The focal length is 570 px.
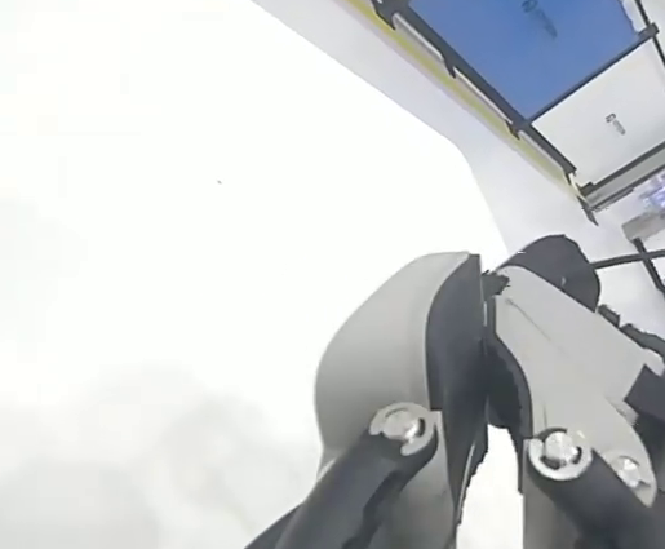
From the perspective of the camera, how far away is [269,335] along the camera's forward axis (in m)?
0.338

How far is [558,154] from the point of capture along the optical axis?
2720mm

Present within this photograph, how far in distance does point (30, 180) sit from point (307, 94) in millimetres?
259

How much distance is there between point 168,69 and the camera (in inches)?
14.83

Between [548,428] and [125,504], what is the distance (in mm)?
200

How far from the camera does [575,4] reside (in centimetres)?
192.4

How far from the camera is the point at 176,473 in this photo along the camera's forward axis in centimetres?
26.4

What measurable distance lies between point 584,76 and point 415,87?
79.4cm

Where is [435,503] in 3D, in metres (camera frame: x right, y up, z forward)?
(0.017, -0.036, 0.090)

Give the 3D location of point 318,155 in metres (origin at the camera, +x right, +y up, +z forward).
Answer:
(-0.004, 0.093, 0.460)

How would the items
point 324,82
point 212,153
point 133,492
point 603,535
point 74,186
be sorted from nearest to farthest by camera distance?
point 603,535 → point 133,492 → point 74,186 → point 212,153 → point 324,82

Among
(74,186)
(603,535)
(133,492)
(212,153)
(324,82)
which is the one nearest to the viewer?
(603,535)

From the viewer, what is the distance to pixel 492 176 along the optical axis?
2187 mm

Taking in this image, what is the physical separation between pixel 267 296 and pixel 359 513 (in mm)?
273

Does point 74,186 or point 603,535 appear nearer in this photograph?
point 603,535

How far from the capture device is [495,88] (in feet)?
7.391

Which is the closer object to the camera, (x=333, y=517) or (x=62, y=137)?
(x=333, y=517)

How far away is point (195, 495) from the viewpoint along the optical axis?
265 mm

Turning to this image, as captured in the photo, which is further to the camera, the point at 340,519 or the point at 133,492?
the point at 133,492

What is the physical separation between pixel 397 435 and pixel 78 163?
255 millimetres

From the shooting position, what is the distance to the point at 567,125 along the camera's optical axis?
254.9cm

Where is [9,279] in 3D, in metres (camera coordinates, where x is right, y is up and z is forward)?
(-0.115, -0.002, 0.255)

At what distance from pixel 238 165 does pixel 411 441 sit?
0.316m
